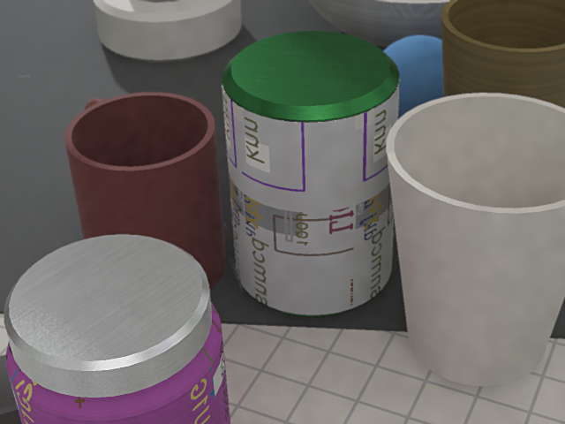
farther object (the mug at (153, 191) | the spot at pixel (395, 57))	the spot at pixel (395, 57)
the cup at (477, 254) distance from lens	14.2 in
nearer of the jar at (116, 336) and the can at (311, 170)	the jar
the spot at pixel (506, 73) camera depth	16.5 in
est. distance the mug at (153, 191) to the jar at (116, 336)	5.2 in
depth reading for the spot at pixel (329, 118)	15.2 in
